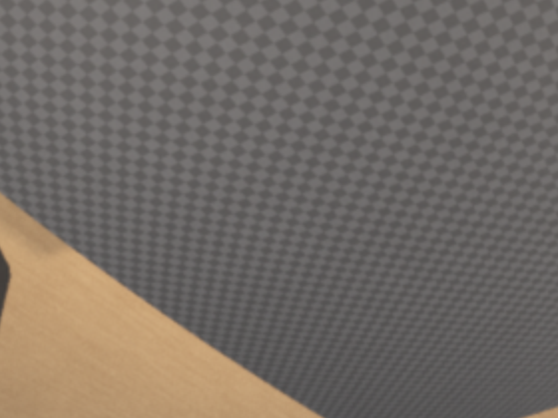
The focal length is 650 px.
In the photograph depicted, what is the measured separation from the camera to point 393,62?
42.0 cm

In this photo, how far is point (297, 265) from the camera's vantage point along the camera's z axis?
592mm

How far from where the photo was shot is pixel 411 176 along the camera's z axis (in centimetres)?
50.2

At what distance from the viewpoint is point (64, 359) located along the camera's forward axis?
253.3cm

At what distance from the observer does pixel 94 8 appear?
1.283 ft

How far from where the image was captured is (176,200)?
52.7 cm

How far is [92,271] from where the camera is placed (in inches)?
80.73

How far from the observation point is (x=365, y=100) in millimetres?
446
